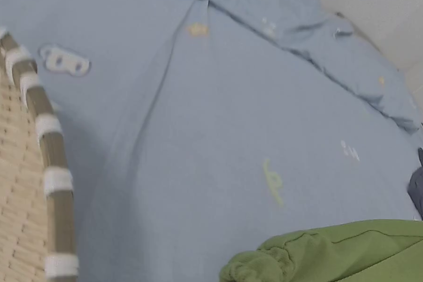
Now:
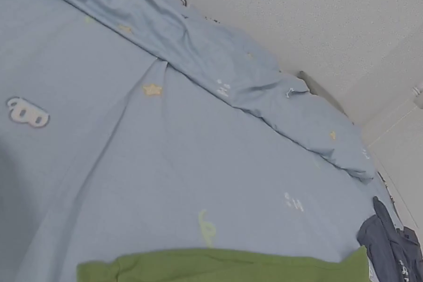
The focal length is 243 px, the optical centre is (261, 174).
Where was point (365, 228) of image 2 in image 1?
[414, 181]
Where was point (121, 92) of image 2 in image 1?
[165, 33]
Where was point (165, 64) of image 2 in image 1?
[207, 2]
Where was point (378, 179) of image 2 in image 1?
[422, 130]
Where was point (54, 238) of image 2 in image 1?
[113, 199]
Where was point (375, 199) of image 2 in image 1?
[421, 151]
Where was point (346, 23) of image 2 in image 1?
out of view
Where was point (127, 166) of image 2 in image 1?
[184, 112]
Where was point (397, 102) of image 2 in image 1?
out of view
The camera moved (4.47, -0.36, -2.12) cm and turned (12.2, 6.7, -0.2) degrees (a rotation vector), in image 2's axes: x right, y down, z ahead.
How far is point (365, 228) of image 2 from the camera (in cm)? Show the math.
Same point in image 1: (414, 181)
Lens distortion: too large to triangulate
Estimated depth ~ 57.1 cm
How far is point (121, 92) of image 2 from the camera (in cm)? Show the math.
Same point in image 1: (165, 33)
Lens distortion: too large to triangulate
Estimated depth ~ 29.9 cm
